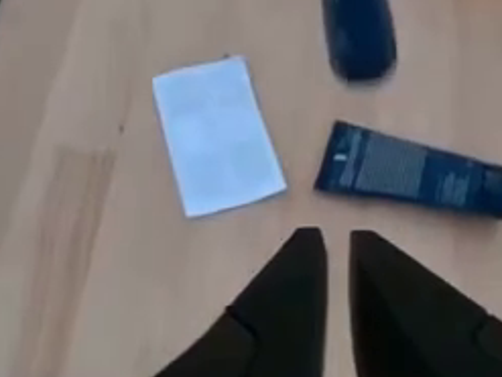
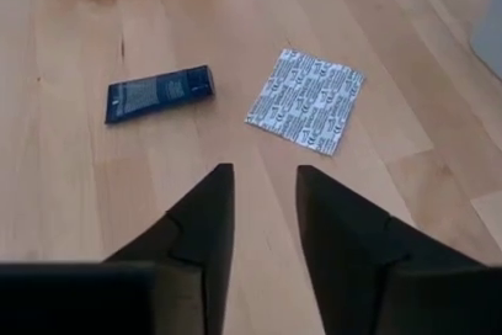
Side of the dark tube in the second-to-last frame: right.
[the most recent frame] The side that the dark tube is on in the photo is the left.
